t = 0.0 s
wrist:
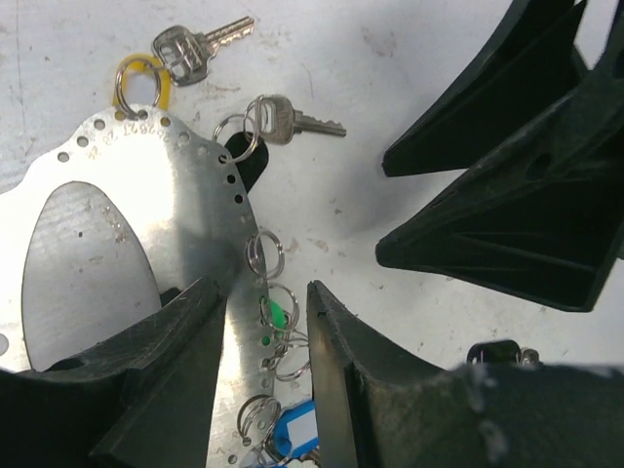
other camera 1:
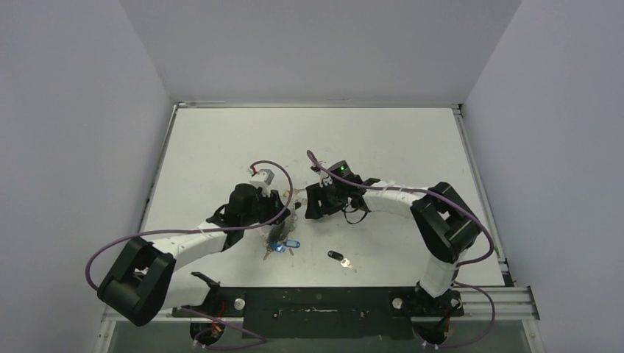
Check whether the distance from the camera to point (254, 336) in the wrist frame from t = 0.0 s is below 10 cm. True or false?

False

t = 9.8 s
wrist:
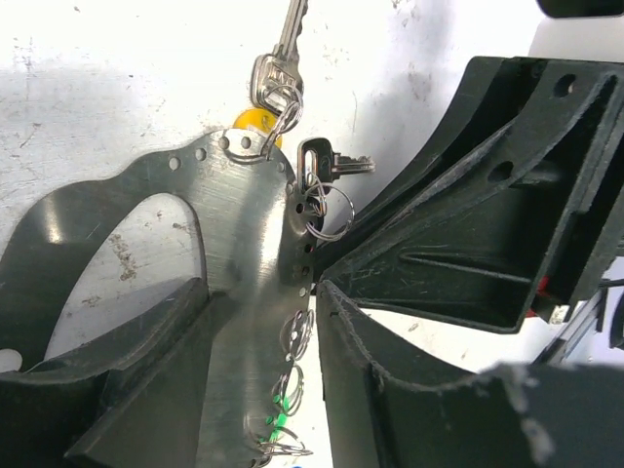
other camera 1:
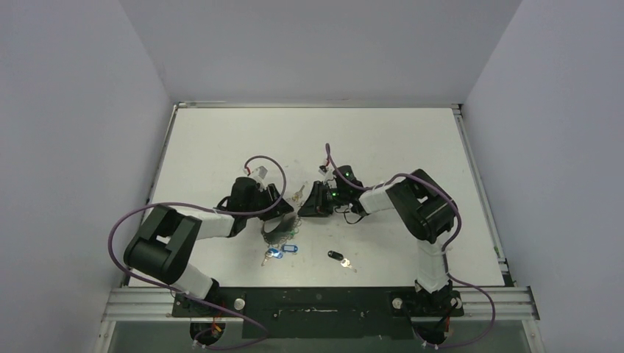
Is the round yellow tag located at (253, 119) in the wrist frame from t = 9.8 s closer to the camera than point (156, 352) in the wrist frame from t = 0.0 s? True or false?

False

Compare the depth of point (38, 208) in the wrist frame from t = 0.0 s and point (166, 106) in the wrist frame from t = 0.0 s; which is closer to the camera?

point (38, 208) in the wrist frame from t = 0.0 s

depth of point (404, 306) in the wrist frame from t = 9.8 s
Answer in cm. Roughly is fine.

17

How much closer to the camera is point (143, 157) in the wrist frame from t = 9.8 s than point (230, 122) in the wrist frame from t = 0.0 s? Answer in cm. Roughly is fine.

7

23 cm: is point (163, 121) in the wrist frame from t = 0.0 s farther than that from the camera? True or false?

False

